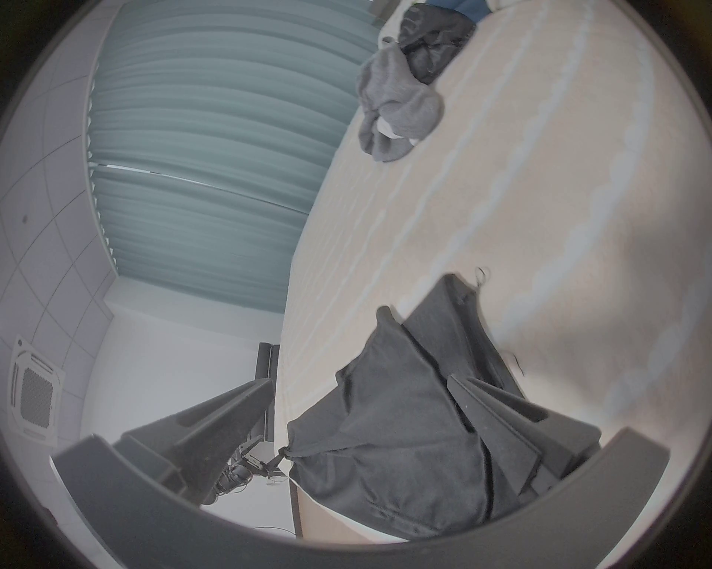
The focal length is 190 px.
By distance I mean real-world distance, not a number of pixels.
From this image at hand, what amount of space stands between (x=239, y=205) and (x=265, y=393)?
1809 millimetres

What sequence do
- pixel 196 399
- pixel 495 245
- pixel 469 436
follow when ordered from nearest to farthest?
pixel 469 436 → pixel 495 245 → pixel 196 399

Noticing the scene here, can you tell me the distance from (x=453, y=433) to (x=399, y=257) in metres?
0.18

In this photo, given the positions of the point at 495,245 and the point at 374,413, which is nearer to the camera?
the point at 495,245

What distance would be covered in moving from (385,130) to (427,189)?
167mm

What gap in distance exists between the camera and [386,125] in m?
0.26

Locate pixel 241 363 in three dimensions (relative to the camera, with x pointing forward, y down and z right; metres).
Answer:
(2.053, 0.966, -1.400)

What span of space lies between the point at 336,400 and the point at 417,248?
253 mm

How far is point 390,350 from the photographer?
0.634ft

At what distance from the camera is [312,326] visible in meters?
0.51

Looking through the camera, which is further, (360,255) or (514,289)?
(360,255)

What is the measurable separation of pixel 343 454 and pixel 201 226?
81.57 inches

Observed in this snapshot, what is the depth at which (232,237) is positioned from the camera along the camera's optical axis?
1640 millimetres

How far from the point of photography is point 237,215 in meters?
1.49

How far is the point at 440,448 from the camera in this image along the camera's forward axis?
0.11 meters

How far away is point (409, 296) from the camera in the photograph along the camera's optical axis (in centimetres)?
19.3

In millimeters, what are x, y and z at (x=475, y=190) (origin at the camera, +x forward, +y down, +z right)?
(141, -83, 105)

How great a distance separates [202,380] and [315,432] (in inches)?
91.81

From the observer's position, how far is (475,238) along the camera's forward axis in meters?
0.14

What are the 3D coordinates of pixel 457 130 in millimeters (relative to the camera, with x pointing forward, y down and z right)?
(165, -175, 116)

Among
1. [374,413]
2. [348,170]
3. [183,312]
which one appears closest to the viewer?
[374,413]

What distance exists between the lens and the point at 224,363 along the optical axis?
1.94 m

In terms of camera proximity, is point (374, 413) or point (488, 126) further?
point (374, 413)
